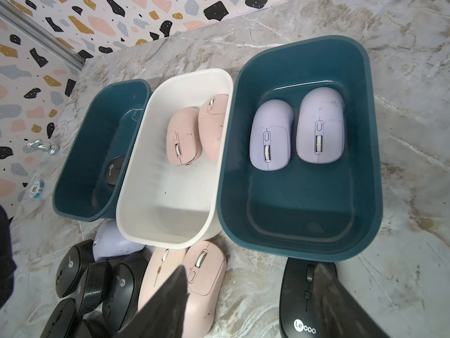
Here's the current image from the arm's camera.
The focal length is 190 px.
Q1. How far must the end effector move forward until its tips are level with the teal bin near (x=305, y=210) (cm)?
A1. About 13.3 cm.

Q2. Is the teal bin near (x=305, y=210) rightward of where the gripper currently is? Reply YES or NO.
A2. YES.

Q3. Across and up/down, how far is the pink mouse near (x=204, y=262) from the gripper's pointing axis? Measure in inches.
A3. Left: 2.4 in, then down: 4.8 in.

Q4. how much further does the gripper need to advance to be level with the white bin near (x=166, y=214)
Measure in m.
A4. About 0.190 m.

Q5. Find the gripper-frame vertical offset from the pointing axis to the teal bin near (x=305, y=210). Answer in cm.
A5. Down: 6.7 cm.

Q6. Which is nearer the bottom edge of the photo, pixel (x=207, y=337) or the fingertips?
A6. Pixel (x=207, y=337).

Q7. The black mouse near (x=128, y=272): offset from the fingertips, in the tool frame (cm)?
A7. Left: 17.8 cm, then down: 16.3 cm, then forward: 12.0 cm.

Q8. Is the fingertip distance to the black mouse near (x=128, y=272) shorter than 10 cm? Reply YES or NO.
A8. NO.

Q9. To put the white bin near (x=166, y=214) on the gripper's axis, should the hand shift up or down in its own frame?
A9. Down.

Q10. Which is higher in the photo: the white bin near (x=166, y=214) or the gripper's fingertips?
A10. The white bin near (x=166, y=214).

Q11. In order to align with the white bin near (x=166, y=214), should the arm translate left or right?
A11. Left.

